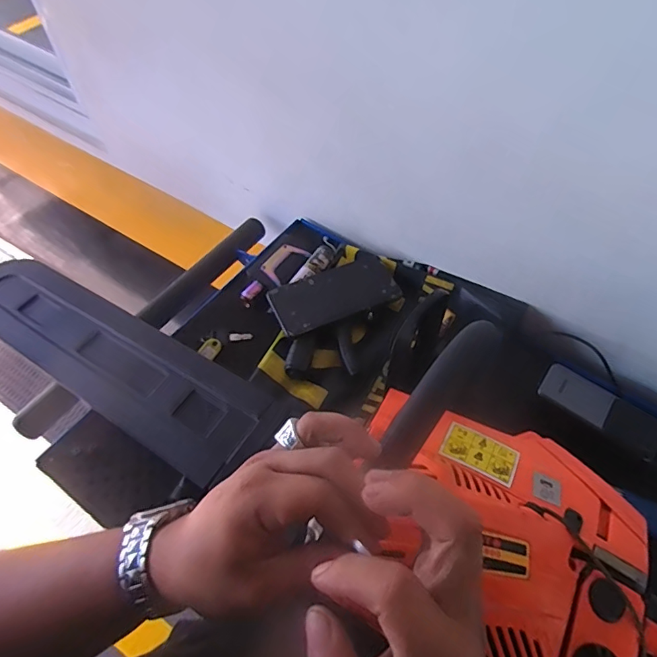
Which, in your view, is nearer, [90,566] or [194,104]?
[90,566]

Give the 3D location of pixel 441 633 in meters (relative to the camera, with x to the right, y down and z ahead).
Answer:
(0.048, 0.130, 0.206)

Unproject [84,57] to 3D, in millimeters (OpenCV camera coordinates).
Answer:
(-446, -499, 890)

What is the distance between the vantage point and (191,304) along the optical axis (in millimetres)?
721

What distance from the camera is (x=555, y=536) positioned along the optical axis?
0.331 meters

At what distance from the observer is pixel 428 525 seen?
216 millimetres

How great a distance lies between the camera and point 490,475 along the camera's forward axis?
0.374m

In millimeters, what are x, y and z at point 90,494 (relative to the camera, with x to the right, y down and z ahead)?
(-254, 178, 535)

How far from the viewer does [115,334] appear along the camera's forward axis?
600 mm

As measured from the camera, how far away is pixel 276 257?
2.160 feet

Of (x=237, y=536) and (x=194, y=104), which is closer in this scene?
(x=237, y=536)

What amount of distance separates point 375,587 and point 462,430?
0.224m

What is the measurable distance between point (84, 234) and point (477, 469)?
1.520 metres

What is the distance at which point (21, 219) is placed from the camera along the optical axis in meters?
2.128

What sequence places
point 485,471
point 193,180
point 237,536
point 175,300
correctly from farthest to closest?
1. point 193,180
2. point 175,300
3. point 485,471
4. point 237,536

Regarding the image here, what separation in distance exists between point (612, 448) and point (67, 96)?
104.5 cm

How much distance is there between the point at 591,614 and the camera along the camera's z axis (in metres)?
0.330

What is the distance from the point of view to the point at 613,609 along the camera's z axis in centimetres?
33.2

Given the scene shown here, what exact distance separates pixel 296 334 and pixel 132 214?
43.05 inches

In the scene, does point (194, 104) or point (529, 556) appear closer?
point (529, 556)

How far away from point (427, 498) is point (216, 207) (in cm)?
117.6

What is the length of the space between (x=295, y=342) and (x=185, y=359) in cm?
13.2

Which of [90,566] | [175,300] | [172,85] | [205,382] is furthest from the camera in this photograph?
[172,85]
